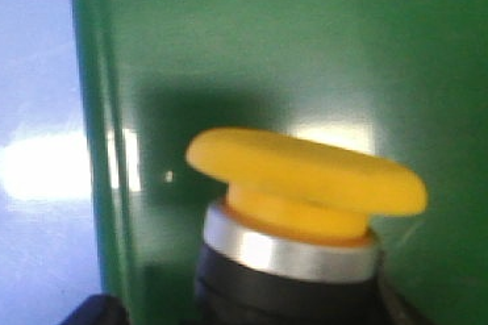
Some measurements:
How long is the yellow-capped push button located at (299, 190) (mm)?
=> 36 mm.
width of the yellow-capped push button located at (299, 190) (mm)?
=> 16 mm.
